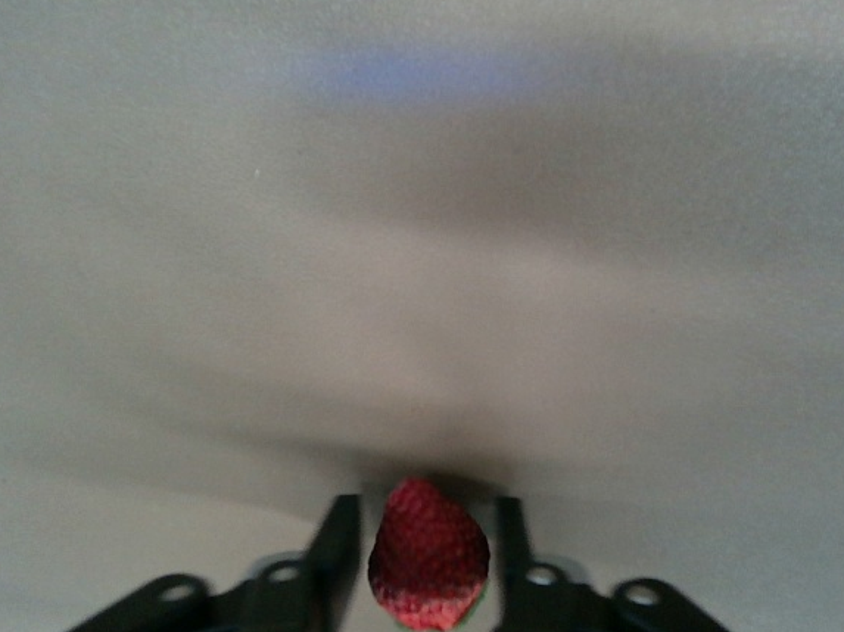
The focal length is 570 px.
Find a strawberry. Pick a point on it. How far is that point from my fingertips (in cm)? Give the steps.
Where the fingertips would meet: pixel (430, 529), depth ≈ 16.4 cm
Strawberry: pixel (429, 559), depth ≈ 13.8 cm
Ahead = object depth - fingertip depth = 13.8 - 16.4 = -2.6 cm
Right of the fingertips ≈ 0.1 cm
Down from the fingertips ≈ -0.2 cm
Total distance = sqrt(ahead^2 + right^2 + down^2) = sqrt((-2.6)^2 + 0.1^2 + (-0.2)^2) = 2.6 cm
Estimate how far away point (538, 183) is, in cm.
11.8
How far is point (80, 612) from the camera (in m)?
0.197
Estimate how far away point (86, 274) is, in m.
0.137
